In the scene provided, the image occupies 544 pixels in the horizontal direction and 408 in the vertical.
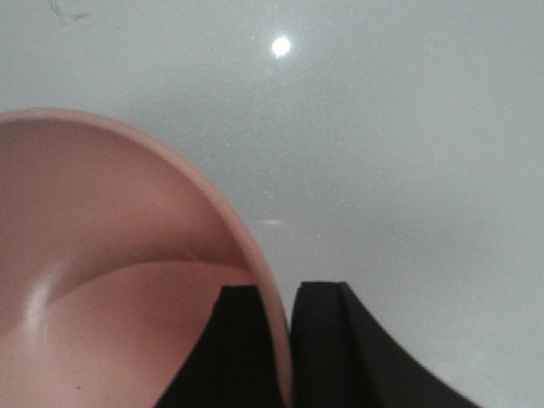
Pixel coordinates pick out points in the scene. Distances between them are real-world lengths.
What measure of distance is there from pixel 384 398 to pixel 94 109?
25.2cm

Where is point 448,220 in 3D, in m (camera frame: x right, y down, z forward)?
(0.085, 0.008, 0.217)

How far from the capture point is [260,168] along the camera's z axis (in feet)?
0.791

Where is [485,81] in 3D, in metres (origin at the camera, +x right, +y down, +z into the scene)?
(0.107, -0.061, 0.226)

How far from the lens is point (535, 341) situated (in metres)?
0.201

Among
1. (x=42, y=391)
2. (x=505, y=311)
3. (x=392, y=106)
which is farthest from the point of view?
(x=392, y=106)

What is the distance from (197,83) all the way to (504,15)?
16.8 cm

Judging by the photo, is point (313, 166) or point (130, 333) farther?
point (313, 166)

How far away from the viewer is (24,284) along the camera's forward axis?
0.157 m

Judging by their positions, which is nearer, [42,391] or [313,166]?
[42,391]

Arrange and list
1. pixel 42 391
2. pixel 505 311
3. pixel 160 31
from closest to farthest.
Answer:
pixel 42 391, pixel 505 311, pixel 160 31

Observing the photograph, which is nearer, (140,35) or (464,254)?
(464,254)

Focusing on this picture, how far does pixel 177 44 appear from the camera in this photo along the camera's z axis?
26.9cm

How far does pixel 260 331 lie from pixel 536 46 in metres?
0.215

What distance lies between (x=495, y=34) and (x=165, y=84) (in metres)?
0.181

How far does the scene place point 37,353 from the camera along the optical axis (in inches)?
6.19

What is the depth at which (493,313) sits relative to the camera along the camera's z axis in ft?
0.677

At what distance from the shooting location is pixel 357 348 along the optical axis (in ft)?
0.278

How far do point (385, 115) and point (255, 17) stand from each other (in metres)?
0.097

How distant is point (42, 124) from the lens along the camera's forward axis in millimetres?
128

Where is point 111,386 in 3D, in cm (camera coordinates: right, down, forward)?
(-5.4, 6.1, 15.3)

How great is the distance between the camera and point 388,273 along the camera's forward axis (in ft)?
0.711

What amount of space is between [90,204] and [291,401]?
9.9cm
